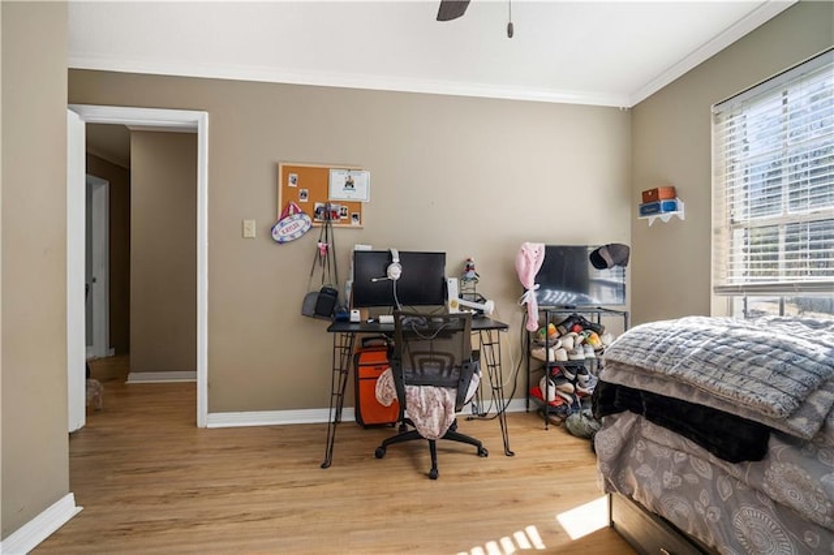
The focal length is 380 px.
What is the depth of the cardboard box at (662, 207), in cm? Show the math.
Edge pixels: (638, 210), (680, 204)
True size ≈ 29.1 cm
Size in pixels = √((680 − 638)² + (210 − 204)²) = 42 px
Depth = focal length × true size / size in pixels = 380 × 29.1 / 42 = 263.3 cm
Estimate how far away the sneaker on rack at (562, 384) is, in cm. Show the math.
Edge pixels: (551, 380), (575, 389)
True size ≈ 18.6 cm
Size in pixels = √((575 − 551)² + (389 − 380)²) = 26 px
Depth = focal length × true size / size in pixels = 380 × 18.6 / 26 = 271.8 cm
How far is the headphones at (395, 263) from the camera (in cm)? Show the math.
Edge pixels: (397, 250), (392, 281)
True size ≈ 20.9 cm
Size in pixels = √((397 − 392)² + (281 − 250)²) = 31 px
Depth = focal length × true size / size in pixels = 380 × 20.9 / 31 = 256.2 cm
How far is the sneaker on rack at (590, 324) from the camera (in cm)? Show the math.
Edge pixels: (577, 320), (603, 332)
True size ≈ 21.9 cm
Size in pixels = √((603 − 577)² + (332 − 320)²) = 29 px
Depth = focal length × true size / size in pixels = 380 × 21.9 / 29 = 287.0 cm
